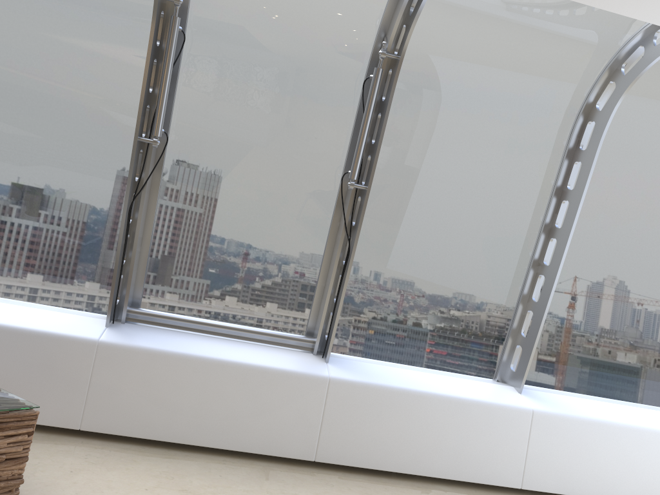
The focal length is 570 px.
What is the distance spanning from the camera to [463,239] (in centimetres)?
437

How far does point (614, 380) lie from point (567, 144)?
2071 millimetres

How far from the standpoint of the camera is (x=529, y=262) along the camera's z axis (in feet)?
14.7

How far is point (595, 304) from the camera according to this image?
4637mm

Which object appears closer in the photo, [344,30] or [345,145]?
[344,30]

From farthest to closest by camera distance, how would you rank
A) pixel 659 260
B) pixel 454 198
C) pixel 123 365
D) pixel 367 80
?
pixel 659 260 > pixel 454 198 > pixel 367 80 > pixel 123 365

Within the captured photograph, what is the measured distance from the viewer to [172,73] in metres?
3.82

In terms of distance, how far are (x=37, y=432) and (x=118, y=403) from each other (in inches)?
20.6

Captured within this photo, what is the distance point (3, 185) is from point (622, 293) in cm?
473

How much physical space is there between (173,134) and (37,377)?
1806 millimetres

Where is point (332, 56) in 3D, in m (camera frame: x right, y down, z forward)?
(0.02, -1.31, 3.93)

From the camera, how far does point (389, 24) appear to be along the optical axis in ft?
12.4

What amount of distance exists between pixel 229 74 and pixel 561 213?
8.76 ft

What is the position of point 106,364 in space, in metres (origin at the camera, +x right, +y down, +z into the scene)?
(-1.44, 0.75, 3.68)

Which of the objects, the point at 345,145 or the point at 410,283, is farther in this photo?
the point at 410,283

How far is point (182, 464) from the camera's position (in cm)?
352

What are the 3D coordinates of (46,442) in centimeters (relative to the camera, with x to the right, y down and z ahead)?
(-172, 118, 347)

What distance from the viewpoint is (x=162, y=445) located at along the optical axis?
3805mm

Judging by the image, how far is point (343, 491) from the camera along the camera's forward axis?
11.7ft

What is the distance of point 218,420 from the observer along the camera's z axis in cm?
379

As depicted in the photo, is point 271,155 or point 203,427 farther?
point 271,155

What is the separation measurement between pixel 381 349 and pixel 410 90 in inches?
77.7

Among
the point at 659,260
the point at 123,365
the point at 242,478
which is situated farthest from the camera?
the point at 659,260
